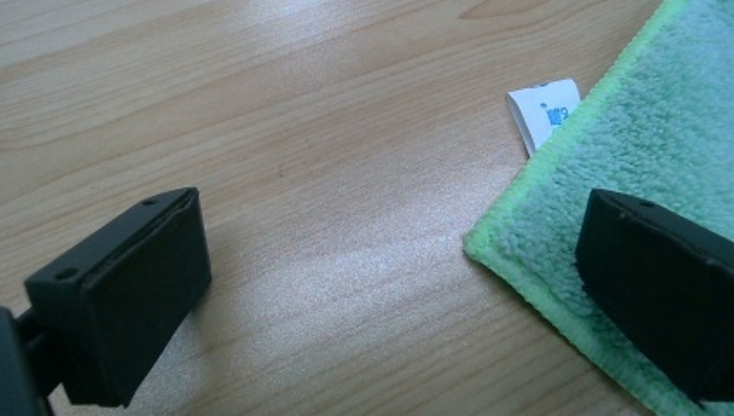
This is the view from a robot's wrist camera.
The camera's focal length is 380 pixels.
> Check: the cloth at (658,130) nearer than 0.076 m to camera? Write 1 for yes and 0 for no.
0
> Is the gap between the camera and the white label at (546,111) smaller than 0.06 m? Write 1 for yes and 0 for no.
0
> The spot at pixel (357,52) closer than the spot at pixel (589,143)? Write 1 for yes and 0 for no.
0
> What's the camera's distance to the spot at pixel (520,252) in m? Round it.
0.09
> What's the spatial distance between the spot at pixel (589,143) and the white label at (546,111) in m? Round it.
0.02
